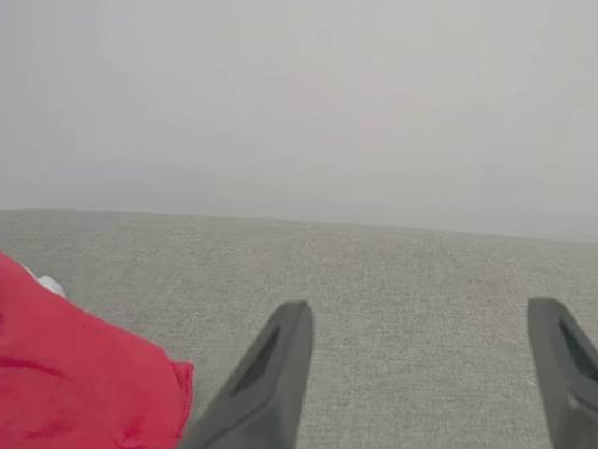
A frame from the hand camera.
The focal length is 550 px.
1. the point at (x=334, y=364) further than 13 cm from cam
yes
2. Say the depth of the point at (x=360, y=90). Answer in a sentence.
I'd estimate 50.9 cm.
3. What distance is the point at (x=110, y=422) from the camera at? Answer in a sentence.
It's about 23.5 cm away.
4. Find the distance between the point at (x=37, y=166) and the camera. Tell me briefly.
Close to 57.1 cm.
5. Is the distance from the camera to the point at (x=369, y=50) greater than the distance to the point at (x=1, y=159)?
no
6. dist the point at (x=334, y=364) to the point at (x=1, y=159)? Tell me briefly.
Looks like 42.7 cm.
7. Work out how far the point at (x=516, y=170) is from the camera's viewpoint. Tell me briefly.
53.2 cm or so.
